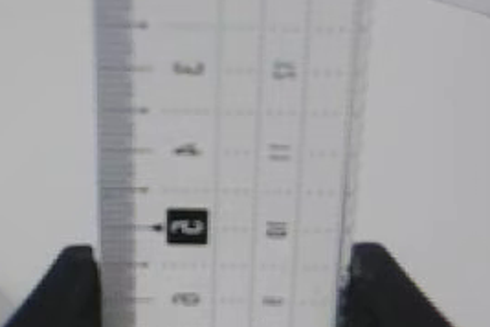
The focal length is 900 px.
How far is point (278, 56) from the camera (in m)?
0.10
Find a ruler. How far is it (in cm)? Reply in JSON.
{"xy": [232, 136], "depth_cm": 10.4}
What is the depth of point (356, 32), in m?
0.10
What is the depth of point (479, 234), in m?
0.48
